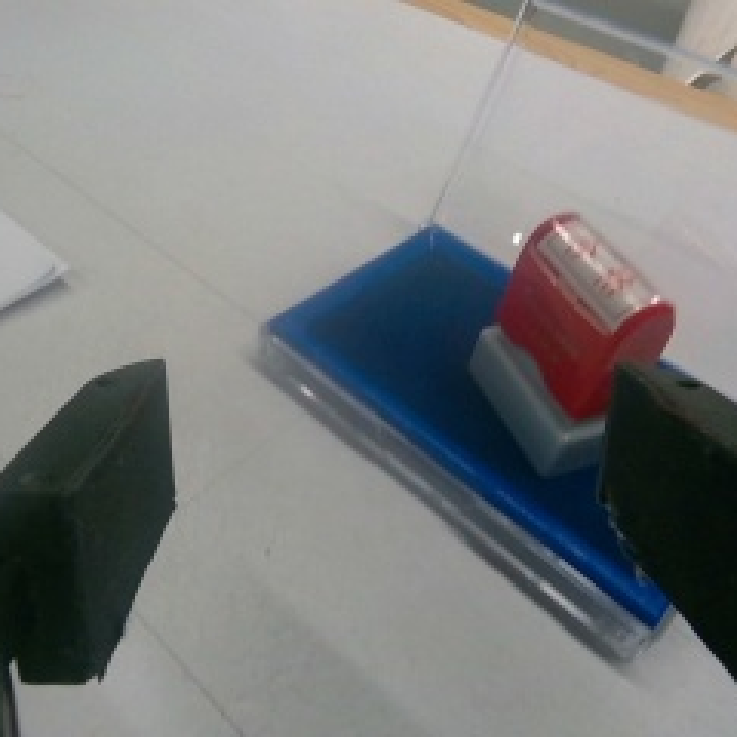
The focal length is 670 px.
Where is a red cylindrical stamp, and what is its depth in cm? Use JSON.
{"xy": [584, 314], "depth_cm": 15.4}
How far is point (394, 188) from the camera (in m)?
0.298
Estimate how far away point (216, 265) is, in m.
0.251
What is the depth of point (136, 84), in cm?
34.9
